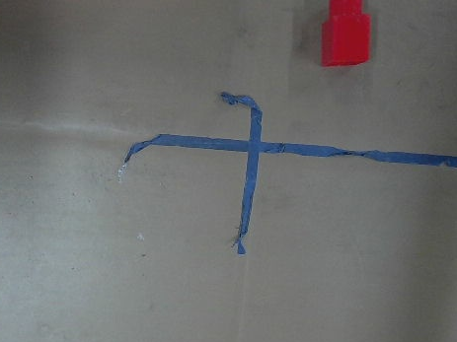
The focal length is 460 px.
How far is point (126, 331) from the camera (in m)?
0.45
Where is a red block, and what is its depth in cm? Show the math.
Location: (347, 27)
Opposite edges: (323, 28), (369, 28)
Apparent size = 369 - 323 = 46 px
Real size: about 3.7 cm
Distance from the camera = focal length * real size / apparent size = 460 * 3.7 / 46 = 37.0 cm
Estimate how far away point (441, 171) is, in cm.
42.8
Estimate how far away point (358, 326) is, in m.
0.45
